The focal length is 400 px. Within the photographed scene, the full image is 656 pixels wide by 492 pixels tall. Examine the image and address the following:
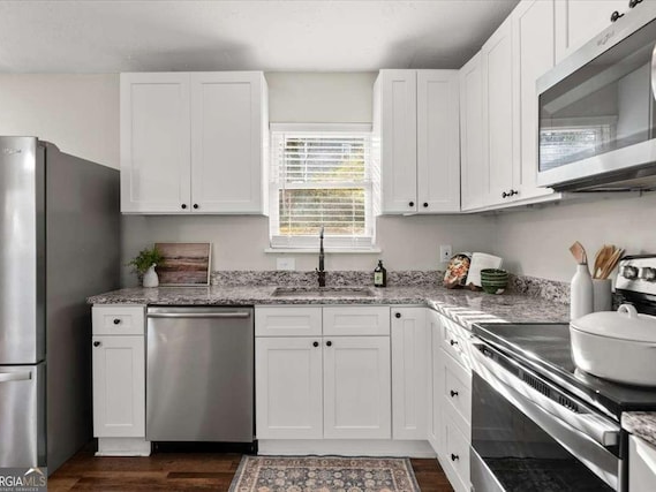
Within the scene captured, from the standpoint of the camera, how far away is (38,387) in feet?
6.92

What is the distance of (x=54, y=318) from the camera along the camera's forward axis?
7.19 feet

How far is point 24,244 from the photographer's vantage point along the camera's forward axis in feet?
6.79

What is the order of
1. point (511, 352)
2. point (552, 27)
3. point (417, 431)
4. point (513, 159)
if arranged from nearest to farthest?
point (511, 352) → point (552, 27) → point (513, 159) → point (417, 431)

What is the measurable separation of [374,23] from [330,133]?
853mm

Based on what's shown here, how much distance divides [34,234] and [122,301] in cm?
55

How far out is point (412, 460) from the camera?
2.26 metres

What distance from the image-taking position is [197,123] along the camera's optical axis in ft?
8.63

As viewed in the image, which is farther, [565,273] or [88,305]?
[88,305]

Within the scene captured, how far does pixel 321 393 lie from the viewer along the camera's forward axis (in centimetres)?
226

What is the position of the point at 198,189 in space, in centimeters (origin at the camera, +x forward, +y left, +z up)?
(264, 83, 36)

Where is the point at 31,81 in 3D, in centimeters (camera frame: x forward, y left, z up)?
(299, 213, 119)

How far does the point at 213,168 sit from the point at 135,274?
1.01 metres

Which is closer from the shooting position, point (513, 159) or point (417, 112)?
point (513, 159)

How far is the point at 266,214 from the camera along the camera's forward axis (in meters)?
2.83

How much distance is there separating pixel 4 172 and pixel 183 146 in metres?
0.93

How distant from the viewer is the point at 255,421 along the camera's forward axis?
2.29m

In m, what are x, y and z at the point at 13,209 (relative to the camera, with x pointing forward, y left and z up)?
(2.07, 1.56, 0.18)

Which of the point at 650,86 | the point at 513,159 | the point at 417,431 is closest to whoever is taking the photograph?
the point at 650,86

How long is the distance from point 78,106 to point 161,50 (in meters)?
0.88

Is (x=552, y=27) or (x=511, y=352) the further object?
(x=552, y=27)

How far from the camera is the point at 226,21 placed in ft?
7.38

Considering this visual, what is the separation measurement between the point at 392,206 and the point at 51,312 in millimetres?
1995
